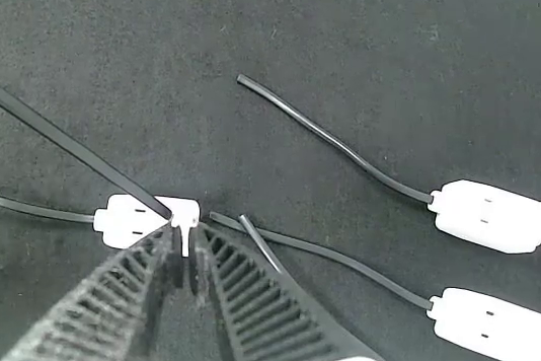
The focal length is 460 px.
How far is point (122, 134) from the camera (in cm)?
27.1
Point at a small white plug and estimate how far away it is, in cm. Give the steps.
Pixel: (503, 331)
Endpoints: (479, 353), (498, 300)
Size in the image = √((498 − 479)² + (353 − 300)²) = 56 px
Physical size ≈ 2.9 cm
Depth = focal length × physical size ÷ size in the image = 460 × 2.9 ÷ 56 = 23.8 cm
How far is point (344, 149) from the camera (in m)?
0.267
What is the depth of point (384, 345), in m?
0.249
